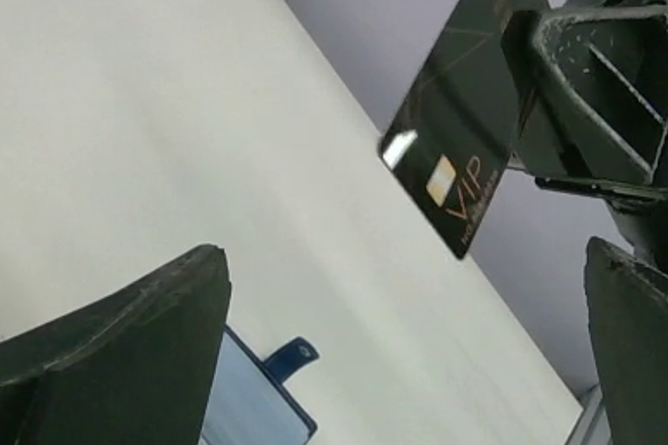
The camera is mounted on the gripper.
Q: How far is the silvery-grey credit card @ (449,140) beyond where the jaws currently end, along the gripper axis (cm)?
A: 3.9 centimetres.
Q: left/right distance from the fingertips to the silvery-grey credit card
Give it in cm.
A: 1.2 centimetres right.
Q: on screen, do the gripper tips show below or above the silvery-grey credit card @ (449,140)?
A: Below.
